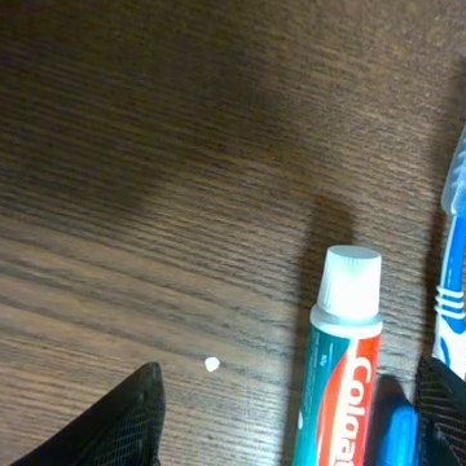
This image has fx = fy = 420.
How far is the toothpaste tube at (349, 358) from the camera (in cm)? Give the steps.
Real span ≈ 2.0 cm
Endpoints: (307, 353), (375, 362)
Span in the image = √((375 − 307)² + (362 − 353)²) = 69 px
Depth = focal length × real span / span in the image = 420 × 2.0 / 69 = 12.2 cm
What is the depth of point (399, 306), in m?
0.143
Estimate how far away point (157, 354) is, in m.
0.139
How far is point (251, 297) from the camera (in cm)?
13.9
